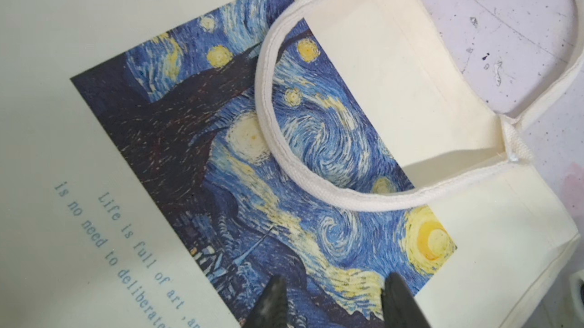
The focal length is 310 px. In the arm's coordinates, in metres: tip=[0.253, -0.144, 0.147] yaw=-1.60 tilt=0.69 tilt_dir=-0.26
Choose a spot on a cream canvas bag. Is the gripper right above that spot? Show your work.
Cream canvas bag: pixel (60, 258)
Where the gripper would land: (305, 237)
Gap right in the picture: about -0.126 m
Gap up in the picture: about -0.003 m
Picture right, in the arm's axes = (cos(yaw), sin(yaw)) = (cos(-1.60), sin(-1.60)) = (-0.029, -1.000)
Picture up, in the arm's axes = (-sin(yaw), cos(yaw)) = (1.000, -0.029)
Move = gap right * picture right + gap up * picture up = -0.126 * (-0.029, -1.000) + (-0.003) * (1.000, -0.029) = (0.001, 0.126) m
Goal = tip + move = (0.253, -0.144) + (0.001, 0.126) = (0.254, -0.018) m
Length of the move = sqrt(0.001^2 + 0.126^2) = 0.126 m
Lined up (within 0.02 m)? 0.126 >= 0.02, so no
